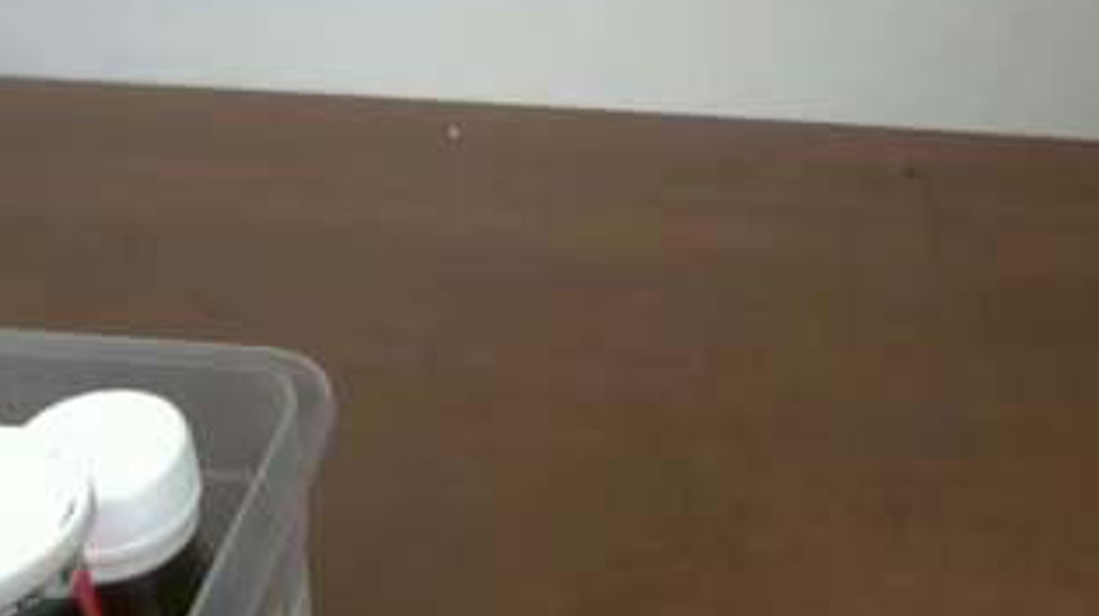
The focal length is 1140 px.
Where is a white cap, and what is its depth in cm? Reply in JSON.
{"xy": [113, 428], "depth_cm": 19.8}
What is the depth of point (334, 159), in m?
0.56
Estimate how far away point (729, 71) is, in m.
0.62
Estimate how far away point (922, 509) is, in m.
0.36
